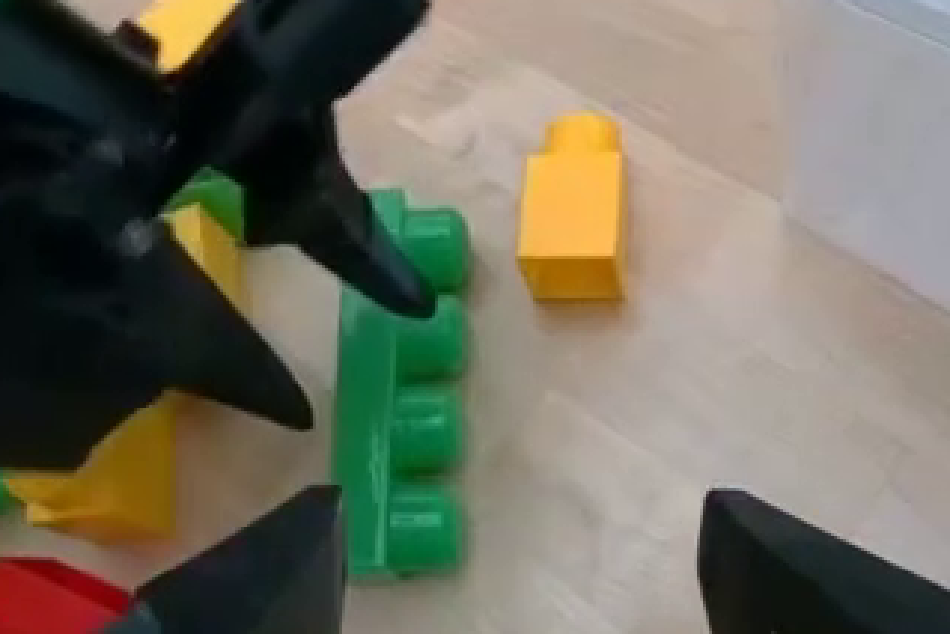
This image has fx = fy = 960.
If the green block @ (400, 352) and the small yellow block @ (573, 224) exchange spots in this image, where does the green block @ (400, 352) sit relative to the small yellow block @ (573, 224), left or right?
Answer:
right
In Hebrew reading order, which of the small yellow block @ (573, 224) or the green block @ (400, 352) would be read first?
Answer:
the small yellow block
